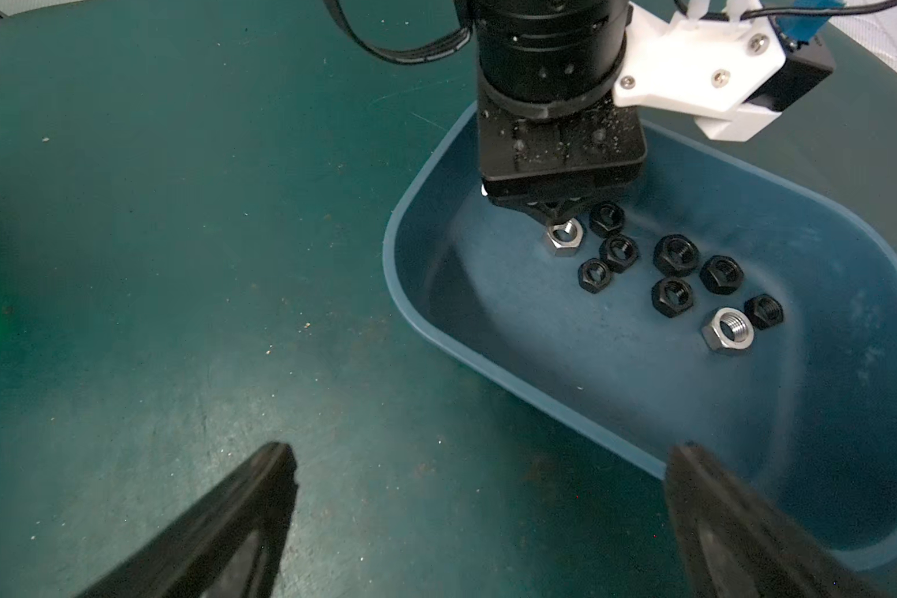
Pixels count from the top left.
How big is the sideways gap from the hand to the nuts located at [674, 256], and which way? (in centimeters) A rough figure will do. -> right by 14
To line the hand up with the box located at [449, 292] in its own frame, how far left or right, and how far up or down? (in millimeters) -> left by 16; down by 46
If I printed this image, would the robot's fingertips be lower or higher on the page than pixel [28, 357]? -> lower
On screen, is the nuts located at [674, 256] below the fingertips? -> no
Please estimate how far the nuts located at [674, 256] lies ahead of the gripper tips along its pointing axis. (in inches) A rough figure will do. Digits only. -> 7
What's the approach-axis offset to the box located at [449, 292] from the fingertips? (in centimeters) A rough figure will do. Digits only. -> 15
